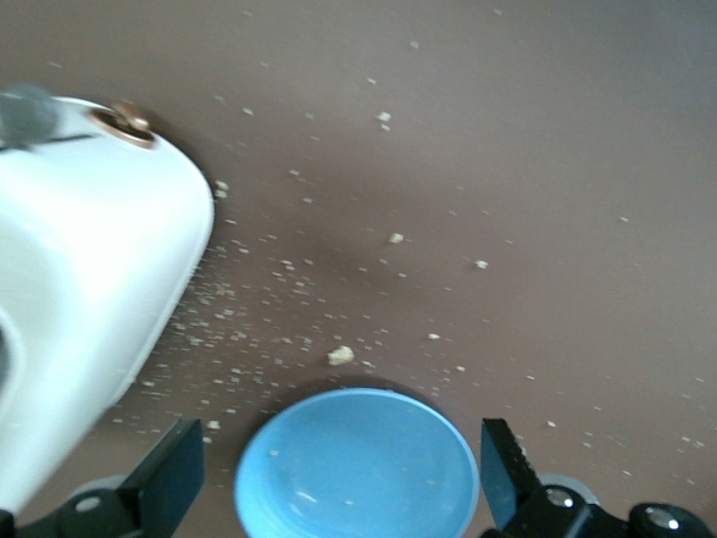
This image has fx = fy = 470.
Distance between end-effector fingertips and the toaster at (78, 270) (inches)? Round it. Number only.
5
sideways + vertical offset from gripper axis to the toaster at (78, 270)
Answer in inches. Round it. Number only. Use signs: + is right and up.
[-4, 2]
